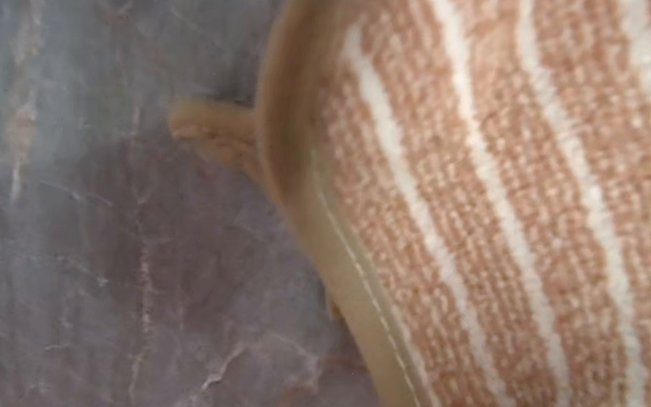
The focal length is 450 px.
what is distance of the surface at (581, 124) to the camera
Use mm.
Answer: I'd say 64 millimeters.
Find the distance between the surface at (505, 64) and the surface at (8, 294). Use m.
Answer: approx 0.174 meters
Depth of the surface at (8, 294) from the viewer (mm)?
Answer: Around 164 millimeters.
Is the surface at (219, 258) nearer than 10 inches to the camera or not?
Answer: Yes.
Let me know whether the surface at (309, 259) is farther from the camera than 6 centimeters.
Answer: Yes.
